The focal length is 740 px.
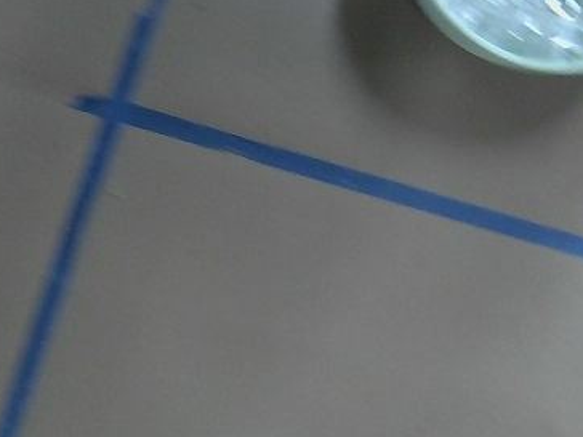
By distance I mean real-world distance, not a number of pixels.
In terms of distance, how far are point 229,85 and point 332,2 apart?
0.211ft

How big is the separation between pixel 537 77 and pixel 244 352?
201 millimetres

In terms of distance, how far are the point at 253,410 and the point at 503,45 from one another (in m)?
0.21

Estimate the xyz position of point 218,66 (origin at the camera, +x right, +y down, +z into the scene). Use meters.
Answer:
(-0.034, -0.071, 0.347)

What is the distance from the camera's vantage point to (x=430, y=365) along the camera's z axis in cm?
37.0

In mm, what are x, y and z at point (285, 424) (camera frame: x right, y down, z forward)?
(-3, 100, 357)

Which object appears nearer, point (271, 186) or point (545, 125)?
point (271, 186)

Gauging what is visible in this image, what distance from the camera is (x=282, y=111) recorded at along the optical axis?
0.35 meters

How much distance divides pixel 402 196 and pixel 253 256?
0.08 metres

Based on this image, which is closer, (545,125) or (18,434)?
(18,434)

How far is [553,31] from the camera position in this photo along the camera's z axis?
0.35 metres

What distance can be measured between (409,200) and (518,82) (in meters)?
0.08

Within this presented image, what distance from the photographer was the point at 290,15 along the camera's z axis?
35.2cm

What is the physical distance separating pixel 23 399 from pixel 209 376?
0.276ft

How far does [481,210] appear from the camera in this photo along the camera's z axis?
0.37 m

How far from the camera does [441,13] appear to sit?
326 mm

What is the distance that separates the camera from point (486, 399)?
0.38m

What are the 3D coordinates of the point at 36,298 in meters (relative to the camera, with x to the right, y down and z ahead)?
(-0.116, 0.036, 0.335)

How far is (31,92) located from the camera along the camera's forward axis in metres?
0.33

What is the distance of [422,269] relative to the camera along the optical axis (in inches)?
14.47
